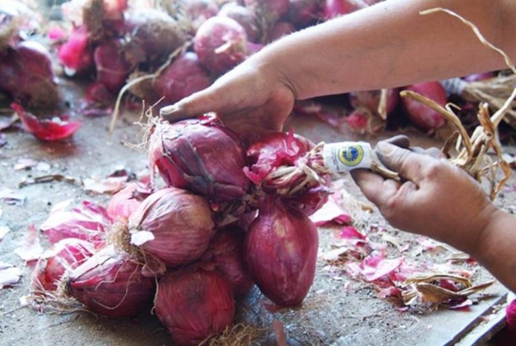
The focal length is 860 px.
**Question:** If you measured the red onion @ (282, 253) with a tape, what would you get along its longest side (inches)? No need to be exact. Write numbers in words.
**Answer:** Four inches.

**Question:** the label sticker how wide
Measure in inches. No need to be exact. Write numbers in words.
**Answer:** One inch.

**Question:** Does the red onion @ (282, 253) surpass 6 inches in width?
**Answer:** No.

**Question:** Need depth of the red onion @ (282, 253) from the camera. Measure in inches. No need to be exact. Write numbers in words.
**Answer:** Thirty-two inches.

